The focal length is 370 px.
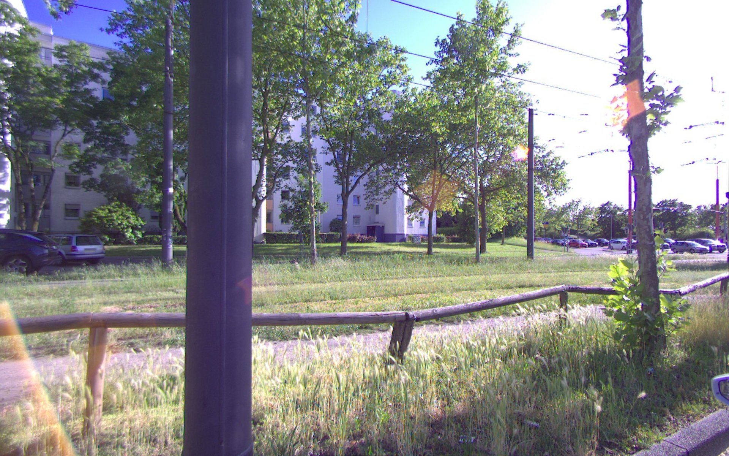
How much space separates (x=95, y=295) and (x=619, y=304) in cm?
950

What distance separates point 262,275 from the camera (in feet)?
36.2

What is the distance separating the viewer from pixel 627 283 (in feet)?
14.6

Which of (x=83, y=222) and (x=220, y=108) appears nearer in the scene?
(x=220, y=108)

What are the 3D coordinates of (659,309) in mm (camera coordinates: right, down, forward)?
(3431, 889, 4389)

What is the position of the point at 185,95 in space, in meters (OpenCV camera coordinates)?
(-0.87, -0.62, 1.80)

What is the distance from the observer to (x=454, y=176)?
3359 cm

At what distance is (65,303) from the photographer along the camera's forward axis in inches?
256

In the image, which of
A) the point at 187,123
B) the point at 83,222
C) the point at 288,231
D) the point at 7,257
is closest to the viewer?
the point at 187,123

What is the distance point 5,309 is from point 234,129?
7.05 meters

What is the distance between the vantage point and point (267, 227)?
4364 centimetres

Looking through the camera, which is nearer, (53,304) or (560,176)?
(53,304)

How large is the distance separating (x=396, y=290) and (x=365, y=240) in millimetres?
33784

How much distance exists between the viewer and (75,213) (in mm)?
38612

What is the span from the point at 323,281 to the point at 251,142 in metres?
15.1

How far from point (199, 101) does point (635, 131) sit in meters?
4.67

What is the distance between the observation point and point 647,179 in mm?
4299

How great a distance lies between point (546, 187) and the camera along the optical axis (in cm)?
3438

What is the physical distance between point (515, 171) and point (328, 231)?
21.7m

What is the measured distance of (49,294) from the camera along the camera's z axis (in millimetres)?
7916

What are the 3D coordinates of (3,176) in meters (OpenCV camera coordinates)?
(-28.60, -4.07, 29.39)

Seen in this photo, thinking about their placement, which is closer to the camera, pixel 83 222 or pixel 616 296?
pixel 616 296

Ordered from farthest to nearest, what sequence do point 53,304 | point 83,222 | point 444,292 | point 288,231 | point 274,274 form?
point 288,231 > point 83,222 > point 274,274 > point 444,292 > point 53,304
